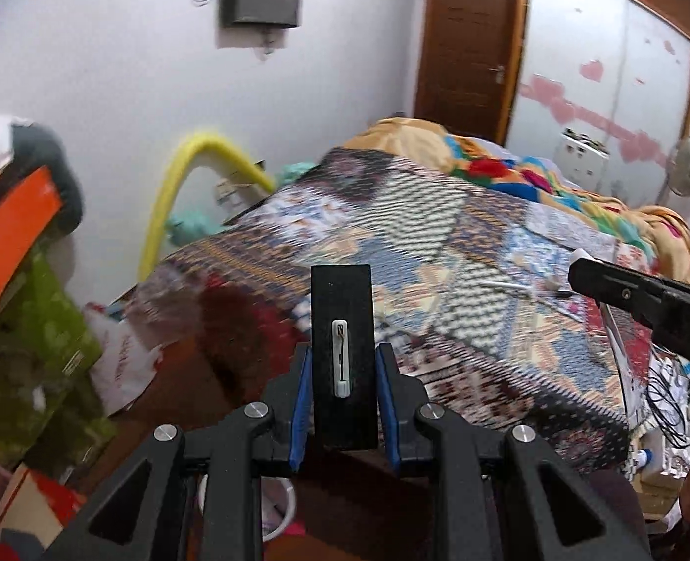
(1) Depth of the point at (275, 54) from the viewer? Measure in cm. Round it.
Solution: About 110 cm
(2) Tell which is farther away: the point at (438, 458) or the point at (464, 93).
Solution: The point at (464, 93)
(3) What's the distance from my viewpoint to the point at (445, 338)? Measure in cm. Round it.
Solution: About 41 cm
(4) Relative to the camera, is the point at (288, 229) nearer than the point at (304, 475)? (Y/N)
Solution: Y
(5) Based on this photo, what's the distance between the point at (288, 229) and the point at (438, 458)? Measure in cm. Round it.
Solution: About 52 cm
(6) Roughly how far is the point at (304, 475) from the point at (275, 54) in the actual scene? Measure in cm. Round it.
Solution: About 162 cm
